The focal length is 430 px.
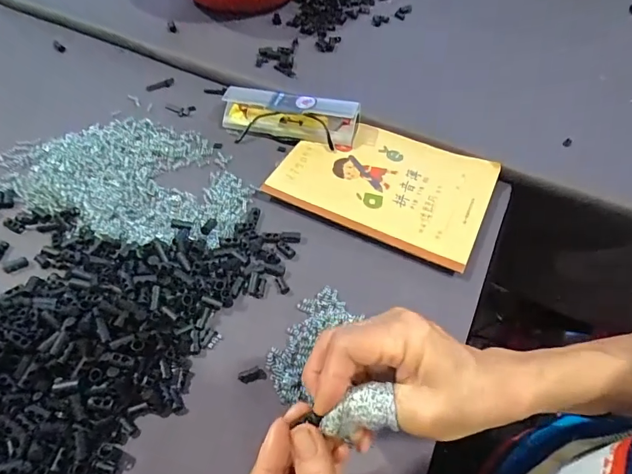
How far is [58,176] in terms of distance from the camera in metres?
0.441

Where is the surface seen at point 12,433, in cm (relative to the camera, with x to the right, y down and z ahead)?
(-20.4, 13.2, 29.2)

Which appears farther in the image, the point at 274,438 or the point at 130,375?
the point at 130,375

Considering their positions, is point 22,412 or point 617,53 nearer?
point 22,412

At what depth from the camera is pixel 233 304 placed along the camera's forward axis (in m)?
0.373

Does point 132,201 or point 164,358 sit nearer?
point 164,358

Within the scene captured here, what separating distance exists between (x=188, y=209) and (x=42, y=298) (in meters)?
0.145

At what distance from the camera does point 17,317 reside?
342mm

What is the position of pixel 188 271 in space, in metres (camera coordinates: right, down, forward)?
(-0.107, 0.029, 0.365)

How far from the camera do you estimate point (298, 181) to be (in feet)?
1.465

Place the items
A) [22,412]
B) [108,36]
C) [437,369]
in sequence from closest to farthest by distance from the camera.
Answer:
[437,369] < [22,412] < [108,36]

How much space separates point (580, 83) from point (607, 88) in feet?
0.122

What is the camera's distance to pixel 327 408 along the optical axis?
23.7cm

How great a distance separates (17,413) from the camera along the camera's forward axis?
29.9 centimetres

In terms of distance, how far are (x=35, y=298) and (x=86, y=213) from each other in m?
0.095

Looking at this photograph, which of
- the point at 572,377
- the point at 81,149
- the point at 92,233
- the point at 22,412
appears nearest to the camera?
the point at 572,377

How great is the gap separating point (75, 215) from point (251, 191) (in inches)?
6.62

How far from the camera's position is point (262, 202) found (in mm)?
441

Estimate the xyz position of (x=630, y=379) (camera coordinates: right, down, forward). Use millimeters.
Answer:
(190, 86, 263)

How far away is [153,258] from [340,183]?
194 millimetres

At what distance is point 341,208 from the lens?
1.396ft

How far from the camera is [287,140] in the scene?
1.621ft

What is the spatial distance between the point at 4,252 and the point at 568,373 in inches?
18.18
